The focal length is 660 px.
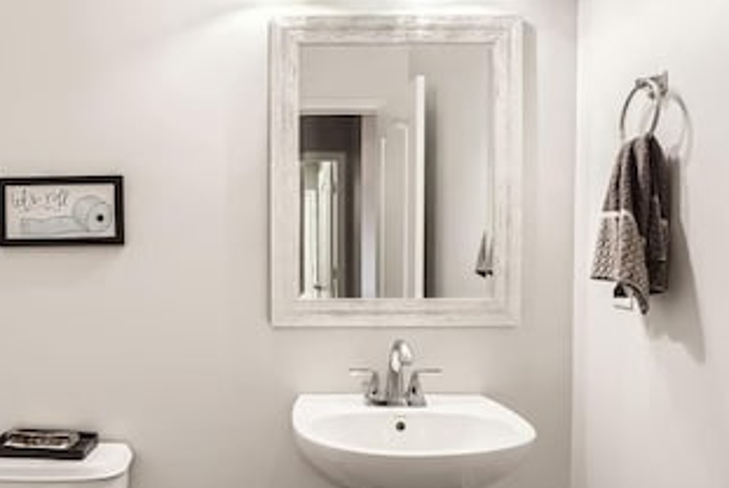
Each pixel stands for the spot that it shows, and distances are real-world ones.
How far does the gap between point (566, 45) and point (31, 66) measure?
55.6 inches

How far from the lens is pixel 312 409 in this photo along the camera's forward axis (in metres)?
1.62

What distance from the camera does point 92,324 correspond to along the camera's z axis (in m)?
1.67

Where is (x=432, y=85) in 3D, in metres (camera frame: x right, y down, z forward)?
(0.16, -0.42, 1.84)

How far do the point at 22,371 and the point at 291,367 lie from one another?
2.37 feet

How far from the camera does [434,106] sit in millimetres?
1840

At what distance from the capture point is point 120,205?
5.45ft

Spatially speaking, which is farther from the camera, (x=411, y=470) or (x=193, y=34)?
(x=193, y=34)

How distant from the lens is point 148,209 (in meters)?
1.70

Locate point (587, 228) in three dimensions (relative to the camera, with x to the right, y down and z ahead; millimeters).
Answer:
(558, -35, 1848)

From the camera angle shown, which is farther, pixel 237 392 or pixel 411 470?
pixel 237 392

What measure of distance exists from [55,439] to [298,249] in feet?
2.58

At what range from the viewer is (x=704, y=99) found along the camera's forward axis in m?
1.39

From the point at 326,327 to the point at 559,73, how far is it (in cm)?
91

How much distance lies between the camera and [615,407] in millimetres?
1679

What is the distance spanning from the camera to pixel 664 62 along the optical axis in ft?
4.99

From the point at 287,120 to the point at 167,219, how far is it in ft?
1.34

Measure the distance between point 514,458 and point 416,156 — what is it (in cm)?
81

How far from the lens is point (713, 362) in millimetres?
1333

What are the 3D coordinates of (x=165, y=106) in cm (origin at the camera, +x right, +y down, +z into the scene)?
(-53, -36, 171)
